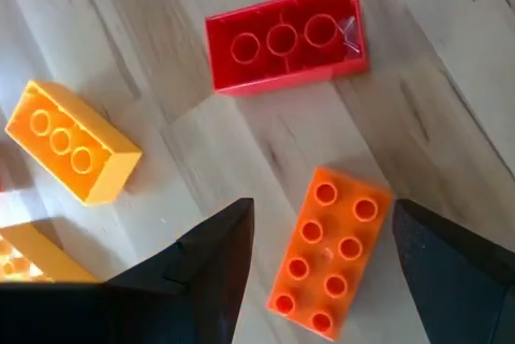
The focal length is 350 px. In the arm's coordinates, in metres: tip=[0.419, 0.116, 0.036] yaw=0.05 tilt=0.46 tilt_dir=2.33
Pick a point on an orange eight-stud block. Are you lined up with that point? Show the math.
Orange eight-stud block: at (327, 249)
Going straight down, the gripper lands at: (345, 205)
Offset right in the picture ≈ -0.006 m
Offset up in the picture ≈ -0.018 m
Picture right, in the arm's axes = (cos(yaw), sin(yaw)) = (cos(0.05), sin(0.05)) = (0.999, 0.050)
Picture up, in the arm's axes = (-sin(yaw), cos(yaw)) = (-0.050, 0.999)
Move = offset right × picture right + offset up × picture up = -0.006 × (0.999, 0.050) + (-0.018) × (-0.050, 0.999) = (-0.005, -0.018) m
Target = tip + move = (0.419, 0.116) + (-0.005, -0.018) = (0.414, 0.098) m
Length of the move = √((-0.005)² + (-0.018)²) = 0.019 m
Lined up (within 0.02 m)? 0.019 < 0.02, so yes
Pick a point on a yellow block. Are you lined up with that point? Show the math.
Yellow block: at (71, 139)
Going straight down, the gripper lands at: (345, 205)
Offset right in the picture ≈ -0.132 m
Offset up in the picture ≈ 0.027 m
Picture right, in the arm's axes = (cos(yaw), sin(yaw)) = (cos(0.05), sin(0.05)) = (0.999, 0.050)
Picture up, in the arm's axes = (-sin(yaw), cos(yaw)) = (-0.050, 0.999)
Move = offset right × picture right + offset up × picture up = -0.132 × (0.999, 0.050) + 0.027 × (-0.050, 0.999) = (-0.133, 0.020) m
Target = tip + move = (0.419, 0.116) + (-0.133, 0.020) = (0.286, 0.136) m
Length of the move = √((-0.133)² + 0.020²) = 0.134 m
Lined up (within 0.02 m)? 0.134 ≥ 0.02, so no
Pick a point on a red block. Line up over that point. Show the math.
Red block: at (287, 38)
Going straight down, the gripper lands at: (345, 205)
Offset right in the picture ≈ -0.023 m
Offset up in the picture ≈ 0.065 m
Picture right, in the arm's axes = (cos(yaw), sin(yaw)) = (cos(0.05), sin(0.05)) = (0.999, 0.050)
Picture up, in the arm's axes = (-sin(yaw), cos(yaw)) = (-0.050, 0.999)
Move = offset right × picture right + offset up × picture up = -0.023 × (0.999, 0.050) + 0.065 × (-0.050, 0.999) = (-0.026, 0.064) m
Target = tip + move = (0.419, 0.116) + (-0.026, 0.064) = (0.393, 0.180) m
Length of the move = √((-0.026)² + 0.064²) = 0.069 m
Lined up already (within 0.02 m)? 0.069 ≥ 0.02, so no
